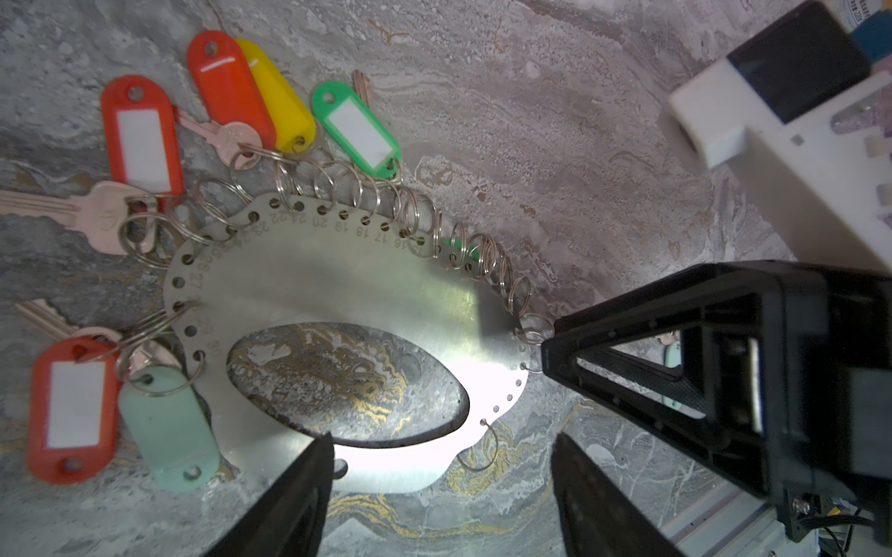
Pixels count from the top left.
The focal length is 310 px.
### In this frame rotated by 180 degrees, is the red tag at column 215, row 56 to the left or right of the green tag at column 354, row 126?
Right.

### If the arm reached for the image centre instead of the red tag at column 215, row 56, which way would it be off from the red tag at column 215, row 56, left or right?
Right.

